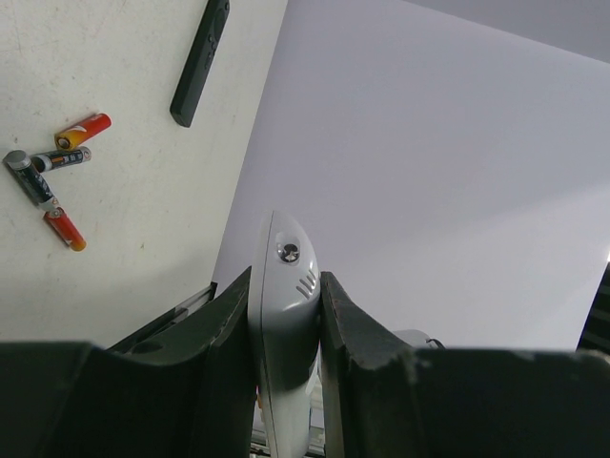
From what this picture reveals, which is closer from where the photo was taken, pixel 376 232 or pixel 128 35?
pixel 128 35

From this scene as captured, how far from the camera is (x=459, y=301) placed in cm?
84.5

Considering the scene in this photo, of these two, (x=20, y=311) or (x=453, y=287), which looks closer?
(x=20, y=311)

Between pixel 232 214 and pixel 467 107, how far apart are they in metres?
0.581

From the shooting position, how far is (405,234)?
84.1 centimetres

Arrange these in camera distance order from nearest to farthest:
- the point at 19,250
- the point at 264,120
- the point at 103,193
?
the point at 19,250 → the point at 103,193 → the point at 264,120

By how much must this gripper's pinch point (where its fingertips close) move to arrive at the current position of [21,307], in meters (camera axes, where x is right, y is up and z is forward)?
(-0.170, -0.029, 0.080)

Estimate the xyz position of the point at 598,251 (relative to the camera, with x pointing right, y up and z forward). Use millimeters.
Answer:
(674, -41, 846)

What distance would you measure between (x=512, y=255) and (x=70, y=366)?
0.952 m

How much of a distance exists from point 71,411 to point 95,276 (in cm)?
31.8

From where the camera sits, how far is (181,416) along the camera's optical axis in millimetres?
57

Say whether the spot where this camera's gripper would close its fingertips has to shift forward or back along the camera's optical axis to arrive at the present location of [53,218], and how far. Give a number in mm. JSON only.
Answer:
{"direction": "forward", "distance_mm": 80}

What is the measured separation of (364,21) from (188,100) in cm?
62.8

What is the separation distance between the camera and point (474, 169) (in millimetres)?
839

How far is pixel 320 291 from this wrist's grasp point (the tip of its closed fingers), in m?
0.034

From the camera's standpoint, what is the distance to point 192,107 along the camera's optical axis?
1.282ft

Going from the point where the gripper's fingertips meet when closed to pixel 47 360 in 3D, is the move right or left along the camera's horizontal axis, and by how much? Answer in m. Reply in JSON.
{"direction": "left", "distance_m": 0.018}

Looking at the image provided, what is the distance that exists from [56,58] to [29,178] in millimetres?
68

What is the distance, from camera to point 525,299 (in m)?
0.847

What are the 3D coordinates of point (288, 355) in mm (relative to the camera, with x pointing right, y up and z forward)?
(-5, -37, 115)

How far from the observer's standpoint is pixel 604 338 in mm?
2399

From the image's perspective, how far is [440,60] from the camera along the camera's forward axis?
2.746 ft

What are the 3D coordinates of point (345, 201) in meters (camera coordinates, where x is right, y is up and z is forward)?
(0.095, 0.070, 0.840)

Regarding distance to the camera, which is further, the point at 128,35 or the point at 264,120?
the point at 264,120

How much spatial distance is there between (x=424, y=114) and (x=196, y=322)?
856 millimetres

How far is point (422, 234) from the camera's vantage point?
0.841 meters

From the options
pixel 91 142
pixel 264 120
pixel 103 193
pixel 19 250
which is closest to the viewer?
pixel 19 250
